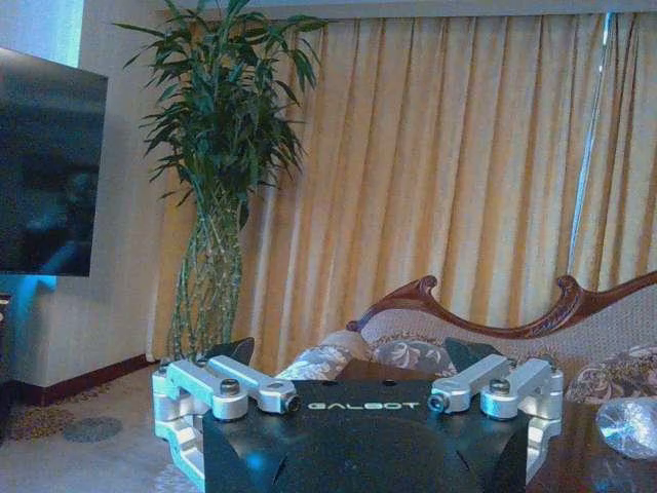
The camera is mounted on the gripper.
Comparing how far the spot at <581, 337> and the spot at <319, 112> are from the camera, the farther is the spot at <319, 112>.
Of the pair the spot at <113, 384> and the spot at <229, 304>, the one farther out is the spot at <113, 384>.
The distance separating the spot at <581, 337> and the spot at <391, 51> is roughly 1.83 m.
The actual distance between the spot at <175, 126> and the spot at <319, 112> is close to 0.94 m.
